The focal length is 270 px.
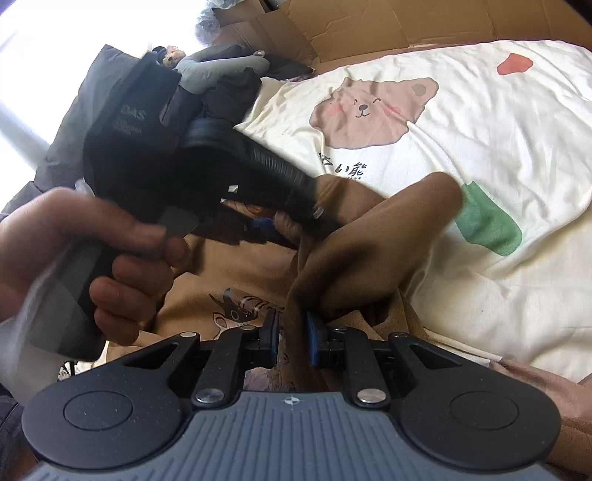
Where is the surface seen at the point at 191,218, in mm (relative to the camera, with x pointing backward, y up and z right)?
(-164, 21, -63)

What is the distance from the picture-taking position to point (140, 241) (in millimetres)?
128

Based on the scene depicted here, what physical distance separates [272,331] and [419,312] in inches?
4.20

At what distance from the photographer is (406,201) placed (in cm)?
13.9

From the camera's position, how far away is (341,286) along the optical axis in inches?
5.22

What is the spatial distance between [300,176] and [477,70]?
1.122ft

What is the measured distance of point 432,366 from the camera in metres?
0.073

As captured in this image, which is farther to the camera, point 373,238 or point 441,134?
point 441,134

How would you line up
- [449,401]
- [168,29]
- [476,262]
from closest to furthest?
[449,401], [476,262], [168,29]

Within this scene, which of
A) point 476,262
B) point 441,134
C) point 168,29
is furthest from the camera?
point 168,29

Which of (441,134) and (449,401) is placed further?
(441,134)

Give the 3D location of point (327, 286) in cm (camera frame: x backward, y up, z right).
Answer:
(-13.4, -1.7, 1.7)

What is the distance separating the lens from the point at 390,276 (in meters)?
0.130

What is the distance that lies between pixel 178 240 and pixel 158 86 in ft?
0.323

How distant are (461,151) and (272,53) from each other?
73.2 centimetres

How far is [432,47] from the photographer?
38.0 centimetres

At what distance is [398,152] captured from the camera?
0.264 m

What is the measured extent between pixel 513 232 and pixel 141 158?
0.240 metres

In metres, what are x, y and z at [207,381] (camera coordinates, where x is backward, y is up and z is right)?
(-0.062, -0.032, -0.021)

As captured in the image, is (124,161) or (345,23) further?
(345,23)

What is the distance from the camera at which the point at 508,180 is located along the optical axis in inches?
6.73

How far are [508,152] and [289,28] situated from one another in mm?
698

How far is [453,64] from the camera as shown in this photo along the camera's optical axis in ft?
0.960
